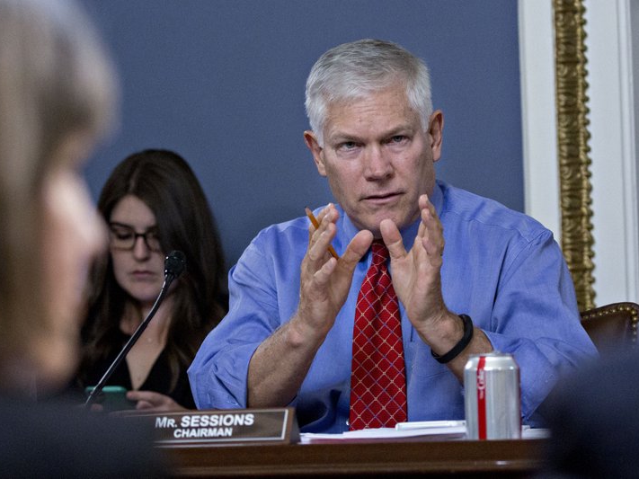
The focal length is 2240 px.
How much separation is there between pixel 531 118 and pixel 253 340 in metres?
1.64

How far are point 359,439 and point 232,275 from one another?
207 cm

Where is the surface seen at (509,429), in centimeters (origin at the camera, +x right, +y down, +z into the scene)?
(26, 26, 305)

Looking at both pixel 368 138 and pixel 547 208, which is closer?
pixel 368 138

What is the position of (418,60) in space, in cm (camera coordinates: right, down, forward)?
(22, -39, 492)

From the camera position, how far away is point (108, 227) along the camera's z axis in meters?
6.21

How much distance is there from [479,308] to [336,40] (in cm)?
185

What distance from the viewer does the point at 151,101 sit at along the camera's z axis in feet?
20.9

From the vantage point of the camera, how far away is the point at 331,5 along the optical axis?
6340 millimetres

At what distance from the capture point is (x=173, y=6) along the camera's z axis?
6406 mm

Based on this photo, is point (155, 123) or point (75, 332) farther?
point (155, 123)

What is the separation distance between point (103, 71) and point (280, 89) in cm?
501

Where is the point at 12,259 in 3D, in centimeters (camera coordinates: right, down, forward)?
(-17, 1, 123)

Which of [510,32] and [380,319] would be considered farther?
[510,32]

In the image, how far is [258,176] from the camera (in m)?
6.34

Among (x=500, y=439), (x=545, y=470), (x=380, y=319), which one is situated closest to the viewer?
(x=545, y=470)

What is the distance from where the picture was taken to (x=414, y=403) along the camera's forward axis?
4.46 m

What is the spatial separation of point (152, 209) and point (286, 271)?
1309mm

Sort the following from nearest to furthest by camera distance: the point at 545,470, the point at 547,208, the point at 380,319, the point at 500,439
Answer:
the point at 545,470, the point at 500,439, the point at 380,319, the point at 547,208

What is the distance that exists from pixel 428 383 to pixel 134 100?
2.18 metres

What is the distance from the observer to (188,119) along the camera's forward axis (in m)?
6.35

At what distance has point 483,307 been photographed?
15.1 ft

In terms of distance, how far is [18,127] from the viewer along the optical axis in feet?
3.98
